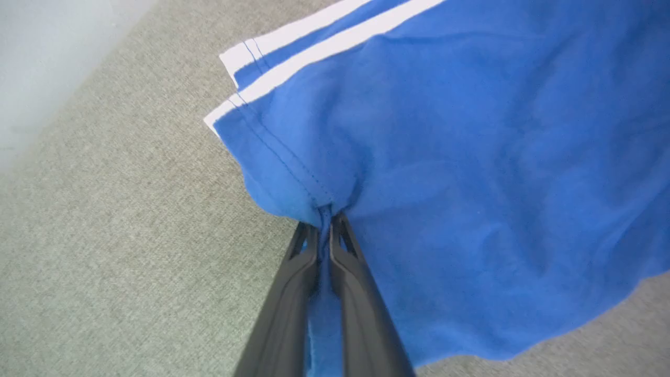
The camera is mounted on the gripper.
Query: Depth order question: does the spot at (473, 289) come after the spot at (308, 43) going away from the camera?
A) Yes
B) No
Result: B
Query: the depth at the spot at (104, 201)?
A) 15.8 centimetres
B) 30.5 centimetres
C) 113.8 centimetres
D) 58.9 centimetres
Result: A
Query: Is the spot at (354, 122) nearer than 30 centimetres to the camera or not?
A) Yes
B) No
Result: A
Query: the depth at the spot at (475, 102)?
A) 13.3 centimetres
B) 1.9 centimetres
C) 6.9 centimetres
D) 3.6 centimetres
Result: A
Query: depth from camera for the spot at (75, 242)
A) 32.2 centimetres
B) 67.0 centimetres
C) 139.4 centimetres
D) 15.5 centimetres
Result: D
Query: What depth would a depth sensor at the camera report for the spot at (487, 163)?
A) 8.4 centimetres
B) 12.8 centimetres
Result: B
